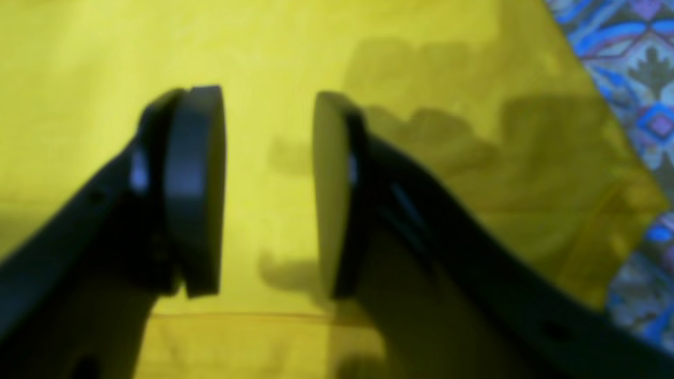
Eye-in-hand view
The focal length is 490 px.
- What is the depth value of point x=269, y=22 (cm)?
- Its depth is about 23.4 cm.
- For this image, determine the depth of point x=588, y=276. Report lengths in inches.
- Roughly 8.1 in.
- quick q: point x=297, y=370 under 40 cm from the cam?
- yes
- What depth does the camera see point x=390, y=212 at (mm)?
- It's about 85 mm away.
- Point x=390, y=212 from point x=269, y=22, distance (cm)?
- approx 17.8 cm
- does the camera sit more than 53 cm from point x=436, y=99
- no
